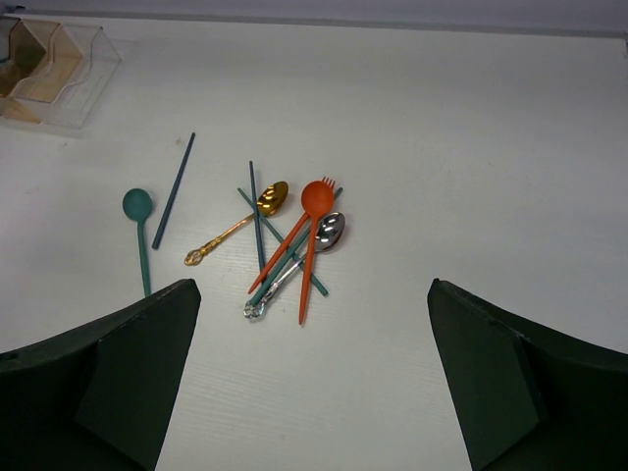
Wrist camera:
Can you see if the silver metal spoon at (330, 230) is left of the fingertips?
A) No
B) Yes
A
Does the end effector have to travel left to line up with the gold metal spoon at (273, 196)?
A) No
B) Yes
B
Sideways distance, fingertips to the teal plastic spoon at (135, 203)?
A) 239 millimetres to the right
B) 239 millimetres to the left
B
